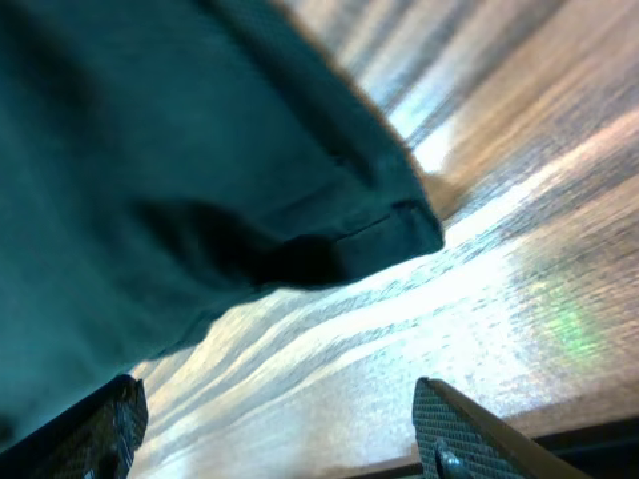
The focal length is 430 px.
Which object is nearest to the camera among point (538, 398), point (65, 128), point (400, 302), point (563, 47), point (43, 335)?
point (563, 47)

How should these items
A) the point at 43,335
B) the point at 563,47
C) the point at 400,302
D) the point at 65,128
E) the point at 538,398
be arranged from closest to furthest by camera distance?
1. the point at 563,47
2. the point at 65,128
3. the point at 400,302
4. the point at 538,398
5. the point at 43,335

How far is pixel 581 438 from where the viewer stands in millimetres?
161

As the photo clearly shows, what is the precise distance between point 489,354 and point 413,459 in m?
0.107

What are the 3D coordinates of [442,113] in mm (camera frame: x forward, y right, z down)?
(77, 21, -22)

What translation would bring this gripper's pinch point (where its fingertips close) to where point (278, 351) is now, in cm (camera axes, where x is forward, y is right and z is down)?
(5.7, -0.5, 0.5)

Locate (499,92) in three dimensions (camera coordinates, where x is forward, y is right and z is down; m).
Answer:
(0.073, 0.029, -0.024)

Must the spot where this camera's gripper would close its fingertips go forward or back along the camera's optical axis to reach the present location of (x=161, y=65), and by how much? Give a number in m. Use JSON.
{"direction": "back", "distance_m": 0.019}

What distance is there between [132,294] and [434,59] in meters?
0.110

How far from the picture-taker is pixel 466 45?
68 millimetres

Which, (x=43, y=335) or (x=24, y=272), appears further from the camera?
(x=43, y=335)

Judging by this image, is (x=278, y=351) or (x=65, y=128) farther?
(x=278, y=351)

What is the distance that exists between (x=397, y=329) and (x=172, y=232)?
0.230ft

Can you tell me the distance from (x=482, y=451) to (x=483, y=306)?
0.051 metres

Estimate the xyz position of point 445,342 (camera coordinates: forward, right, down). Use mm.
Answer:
(132, 37, 31)

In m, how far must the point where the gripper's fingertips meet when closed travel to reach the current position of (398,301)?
0.043

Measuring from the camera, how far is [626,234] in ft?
0.300

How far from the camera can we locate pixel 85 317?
15.0 centimetres

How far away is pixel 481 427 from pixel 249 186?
63 mm

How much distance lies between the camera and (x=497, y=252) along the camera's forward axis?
100 mm

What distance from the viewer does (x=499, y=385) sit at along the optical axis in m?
0.145

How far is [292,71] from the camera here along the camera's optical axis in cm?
7.4

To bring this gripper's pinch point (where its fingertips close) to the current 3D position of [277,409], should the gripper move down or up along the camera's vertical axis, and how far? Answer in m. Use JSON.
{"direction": "down", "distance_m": 0.042}

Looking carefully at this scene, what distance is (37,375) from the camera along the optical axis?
20.9cm

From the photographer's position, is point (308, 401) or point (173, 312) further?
point (308, 401)

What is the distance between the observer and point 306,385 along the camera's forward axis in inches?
6.65

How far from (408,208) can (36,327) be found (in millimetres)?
159
